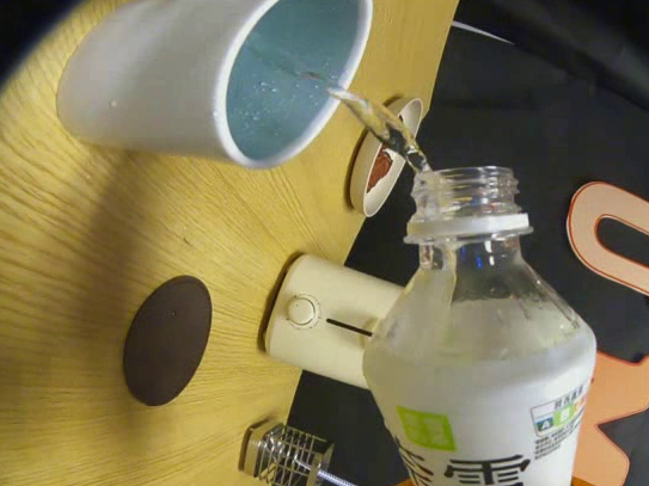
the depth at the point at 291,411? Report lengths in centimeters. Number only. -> 59.6
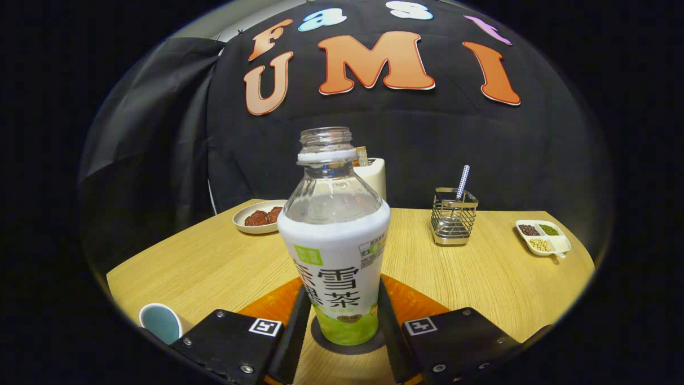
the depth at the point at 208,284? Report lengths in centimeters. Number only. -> 20.9
